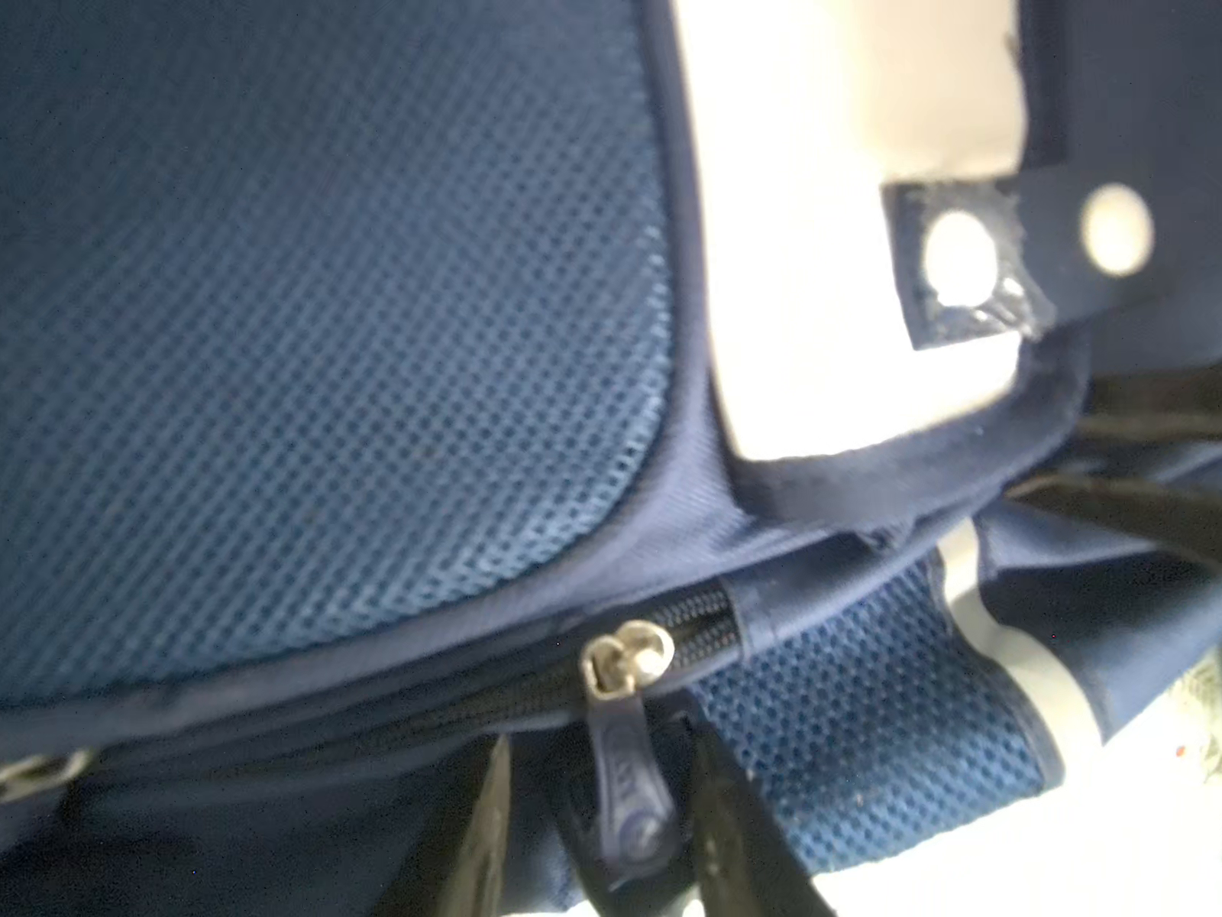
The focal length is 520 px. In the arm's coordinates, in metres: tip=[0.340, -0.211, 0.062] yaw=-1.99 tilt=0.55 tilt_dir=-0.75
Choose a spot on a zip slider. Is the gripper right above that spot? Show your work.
Zip slider: at (627, 660)
Where the gripper would land: (591, 756)
Error right in the image: about 0.004 m
Error up in the image: about 0.019 m
Image right, in the arm's axes = (cos(yaw), sin(yaw)) = (cos(-1.99), sin(-1.99)) = (-0.407, -0.913)
Image up, in the arm's axes = (-sin(yaw), cos(yaw)) = (0.913, -0.407)
Move = error right * image right + error up * image up = 0.004 * (-0.407, -0.913) + 0.019 * (0.913, -0.407) = (0.016, -0.011) m
Target = tip + move = (0.340, -0.211) + (0.016, -0.011) = (0.356, -0.222) m
Distance to move = sqrt(0.016^2 + (-0.011)^2) = 0.019 m
Lined up (within 0.02 m)? 0.019 < 0.02, so yes
